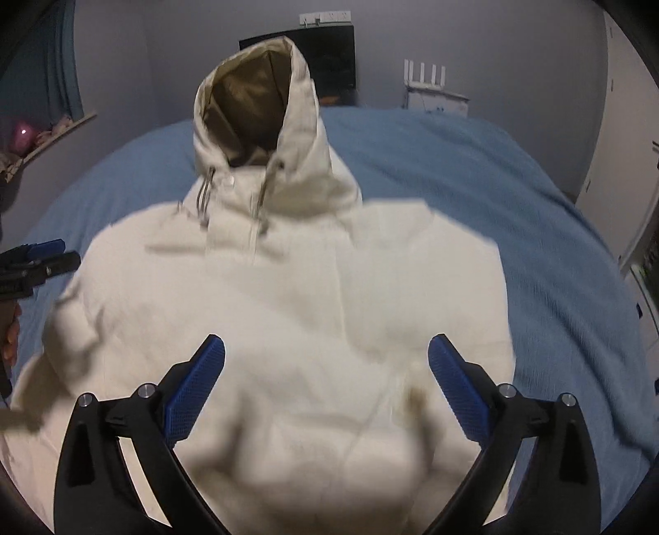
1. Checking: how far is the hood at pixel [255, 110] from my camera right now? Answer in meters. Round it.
Somewhere near 0.34 m.
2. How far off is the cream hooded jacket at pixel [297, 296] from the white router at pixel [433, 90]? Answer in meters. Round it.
roughly 1.57 m
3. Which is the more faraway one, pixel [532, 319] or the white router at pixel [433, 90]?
My answer is the white router at pixel [433, 90].
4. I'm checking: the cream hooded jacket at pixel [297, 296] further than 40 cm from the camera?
no
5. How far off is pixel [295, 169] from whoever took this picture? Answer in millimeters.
The depth is 251 mm.
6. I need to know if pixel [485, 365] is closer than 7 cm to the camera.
no
